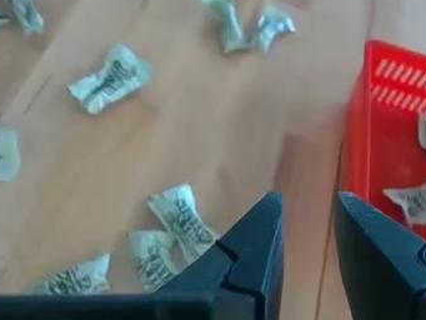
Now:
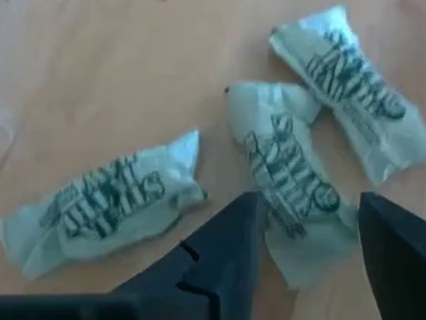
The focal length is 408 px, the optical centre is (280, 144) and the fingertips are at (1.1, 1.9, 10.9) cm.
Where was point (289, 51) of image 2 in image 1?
[157, 209]
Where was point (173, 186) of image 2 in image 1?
[95, 282]
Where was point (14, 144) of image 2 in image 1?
[9, 263]
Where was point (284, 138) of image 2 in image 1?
[154, 258]
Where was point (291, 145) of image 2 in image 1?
[158, 261]
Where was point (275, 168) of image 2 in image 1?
[150, 273]
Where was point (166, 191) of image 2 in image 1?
[92, 285]
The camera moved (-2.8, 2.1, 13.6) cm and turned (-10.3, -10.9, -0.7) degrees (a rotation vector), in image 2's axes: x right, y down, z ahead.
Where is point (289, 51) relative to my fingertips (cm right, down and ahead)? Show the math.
Same point in image 1: (157, 209)
Lens distortion: small
With the camera's turn undone = (157, 209) rotated by (10.3, 10.9, 0.7) degrees = (239, 133)
Parallax in y = 133 - 51 = 82 px
Pixels from centre = 133 - 144 = -11 px
Depth = (focal length · move down - pixels from centre · move ahead) / parallax = (408 · 2.1 - (-11) · 13.6) / 82 = (856.8 - (-149.6)) / 82 = 1006.4 / 82 = 12.3 cm
Right of the camera = (x - centre x) · depth / focal length = (289 - 280) · 12.3 / 408 = 0.3 cm
Down from the camera = (y - centre y) · depth / focal length = (51 - 144) · 12.3 / 408 = -2.8 cm
Offset = (right, down, depth) - fingertips = (0.3, -2.8, 12.3) - (1.1, 1.9, 10.9) = (-0.8, -4.7, 1.4) cm
If I closed now, would that point be between the fingertips? no
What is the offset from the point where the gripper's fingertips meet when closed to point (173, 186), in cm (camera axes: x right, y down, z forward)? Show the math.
Same point in image 1: (95, 282)
Lens distortion: small, but the point shifts too little to triangulate reliably
Depth by eye ≈ 10.3 cm
Right of the camera = (x - centre x) · depth / focal length = (173 - 280) · 10.3 / 408 = -2.7 cm
Down from the camera = (y - centre y) · depth / focal length = (186 - 144) · 10.3 / 408 = 1.1 cm
Offset = (right, down, depth) - fingertips = (-2.7, 1.1, 10.3) - (1.1, 1.9, 10.9) = (-3.8, -0.8, -0.6) cm
If I closed now, would that point be between the fingertips? maybe
